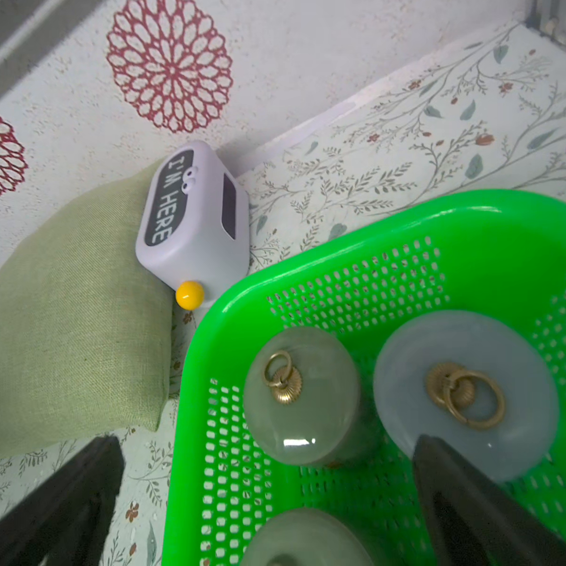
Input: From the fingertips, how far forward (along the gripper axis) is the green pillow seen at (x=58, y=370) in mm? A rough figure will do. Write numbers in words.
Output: One hundred ninety millimetres
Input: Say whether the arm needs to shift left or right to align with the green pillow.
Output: Left
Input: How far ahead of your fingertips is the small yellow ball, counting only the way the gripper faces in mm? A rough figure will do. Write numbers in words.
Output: Two hundred thirty-six millimetres
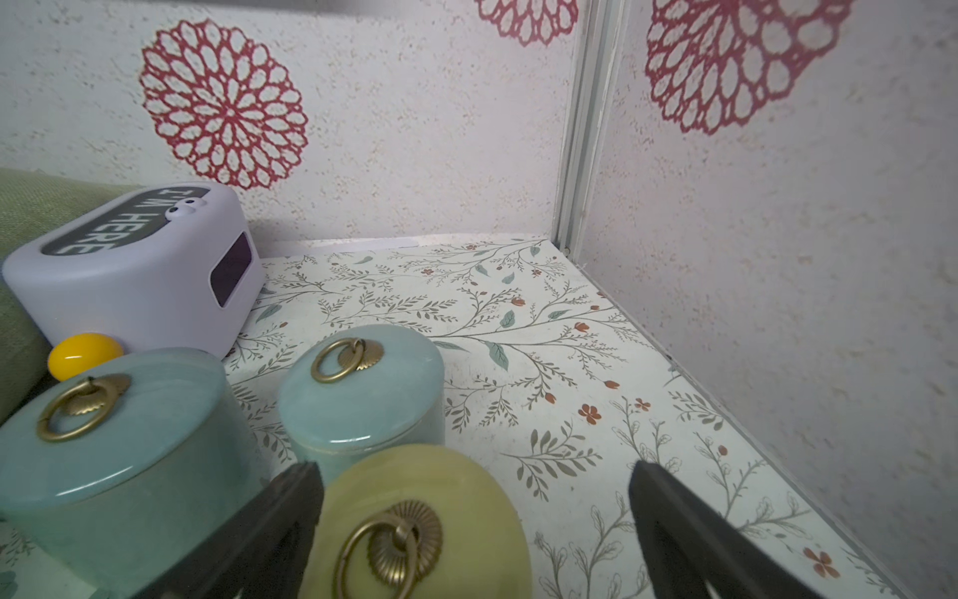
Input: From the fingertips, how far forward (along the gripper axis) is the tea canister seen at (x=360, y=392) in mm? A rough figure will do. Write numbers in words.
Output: Fifty-four millimetres
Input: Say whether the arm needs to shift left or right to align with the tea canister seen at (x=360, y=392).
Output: Left
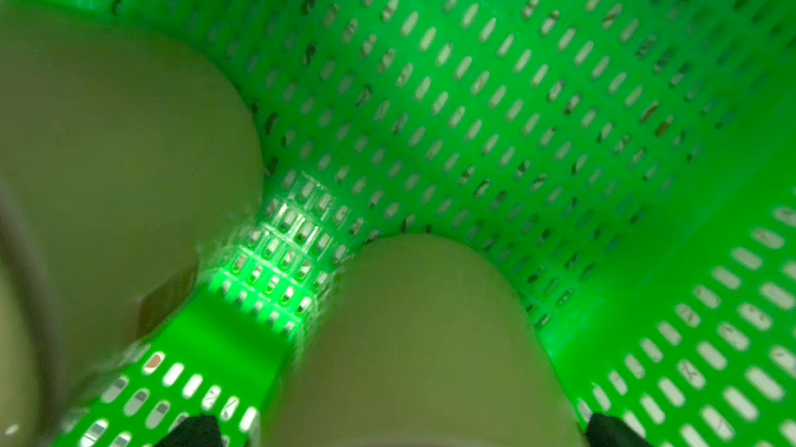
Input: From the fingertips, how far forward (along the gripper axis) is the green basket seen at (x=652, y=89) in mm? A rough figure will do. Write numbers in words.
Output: Sixty-two millimetres
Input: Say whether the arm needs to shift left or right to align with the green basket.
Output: Right
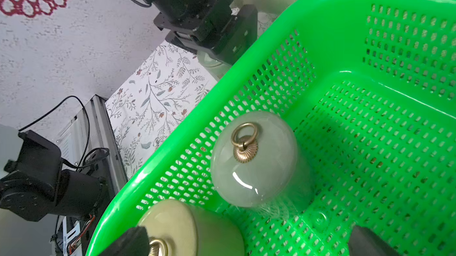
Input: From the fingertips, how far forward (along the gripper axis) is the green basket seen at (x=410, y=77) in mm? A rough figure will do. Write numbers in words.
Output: One hundred fifty-seven millimetres
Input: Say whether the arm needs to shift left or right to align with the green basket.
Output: Right
